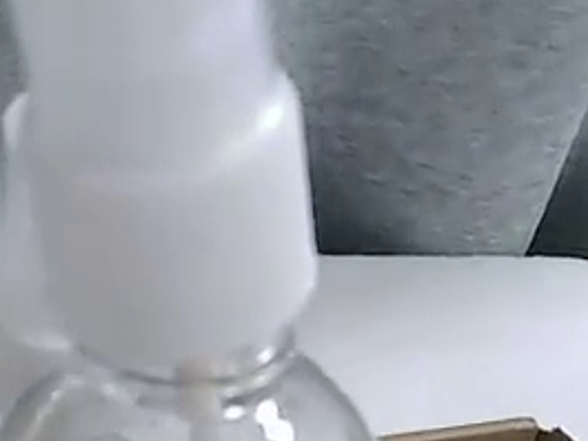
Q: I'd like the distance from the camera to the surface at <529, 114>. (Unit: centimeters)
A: 40.7cm
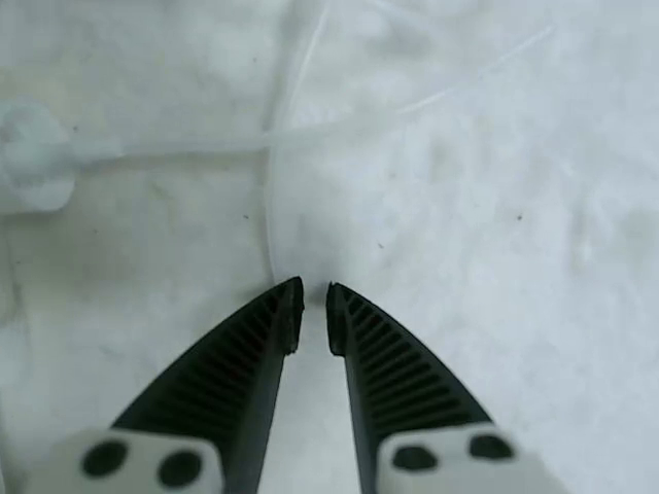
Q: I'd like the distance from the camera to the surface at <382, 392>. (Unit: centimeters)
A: 9.1cm
